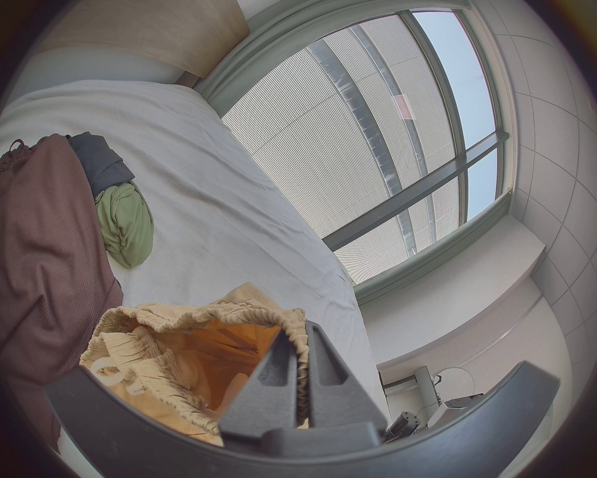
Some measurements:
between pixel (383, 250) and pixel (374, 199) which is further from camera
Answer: pixel (383, 250)
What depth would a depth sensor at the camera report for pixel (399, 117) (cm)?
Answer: approx. 93 centimetres
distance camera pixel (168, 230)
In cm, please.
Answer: approx. 26 centimetres
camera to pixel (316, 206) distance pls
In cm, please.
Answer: approx. 136 centimetres
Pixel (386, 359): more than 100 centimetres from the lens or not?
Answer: yep
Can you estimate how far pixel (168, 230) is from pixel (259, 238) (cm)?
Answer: approx. 30 centimetres
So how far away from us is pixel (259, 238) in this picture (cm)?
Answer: approx. 53 centimetres
